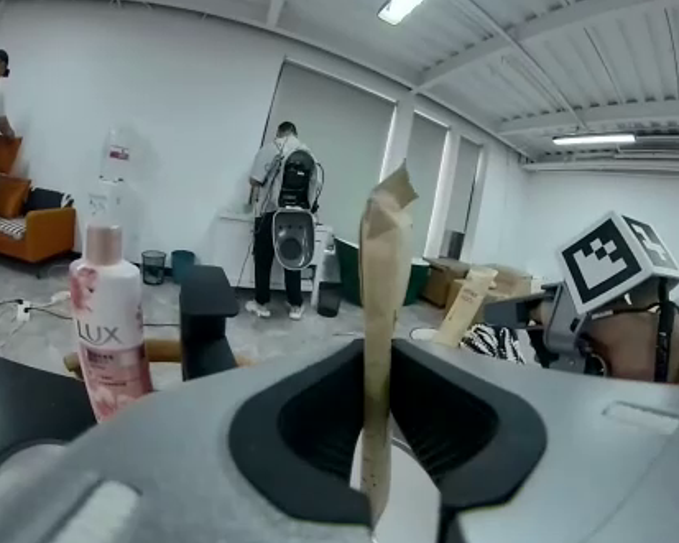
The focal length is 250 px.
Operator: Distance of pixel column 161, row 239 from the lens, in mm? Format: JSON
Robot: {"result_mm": 2328}
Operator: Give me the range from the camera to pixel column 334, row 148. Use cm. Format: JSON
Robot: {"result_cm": 280.3}
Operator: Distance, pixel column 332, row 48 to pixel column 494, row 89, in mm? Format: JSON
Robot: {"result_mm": 2181}
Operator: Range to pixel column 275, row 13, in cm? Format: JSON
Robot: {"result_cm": 159.4}
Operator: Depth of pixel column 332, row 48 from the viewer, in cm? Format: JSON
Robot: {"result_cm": 208.3}
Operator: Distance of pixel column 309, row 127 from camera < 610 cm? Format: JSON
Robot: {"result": true}
